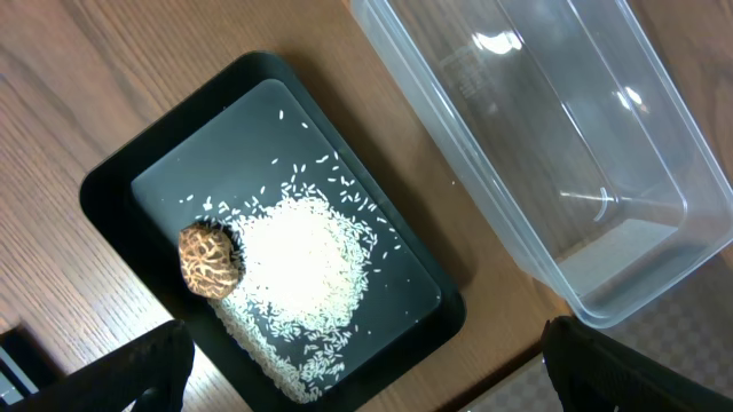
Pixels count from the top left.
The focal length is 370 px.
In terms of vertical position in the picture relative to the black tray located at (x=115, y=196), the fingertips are further down.
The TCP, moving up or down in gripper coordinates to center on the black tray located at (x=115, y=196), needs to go 6 cm down.
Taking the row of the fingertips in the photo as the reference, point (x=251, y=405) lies below it.
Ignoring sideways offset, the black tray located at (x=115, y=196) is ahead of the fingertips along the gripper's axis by 21 cm.
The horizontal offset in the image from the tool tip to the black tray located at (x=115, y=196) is 21 cm to the left.
